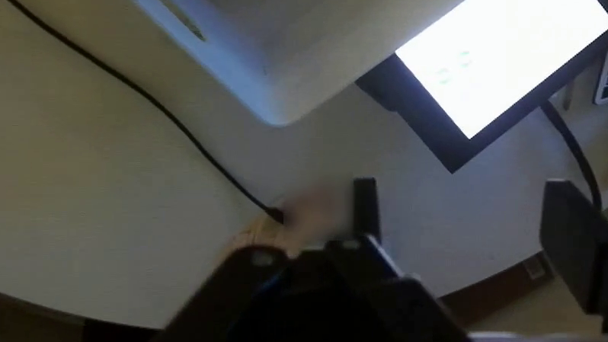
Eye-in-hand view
**Could you tell me how far apart the surface at (276, 130) and the lit tablet seen at (513, 39) really are? Round it. Don't use digits.**
thirty-one centimetres

**Given 40 centimetres, is the lit tablet seen at (513, 39) nearer the camera than that?**
no

**Depth-wise, the surface at (361, 142) or the surface at (458, 242): which comes first?**
the surface at (361, 142)

**Range to the surface at (116, 317)? Round it. Don't use digits.**
eighty-nine centimetres

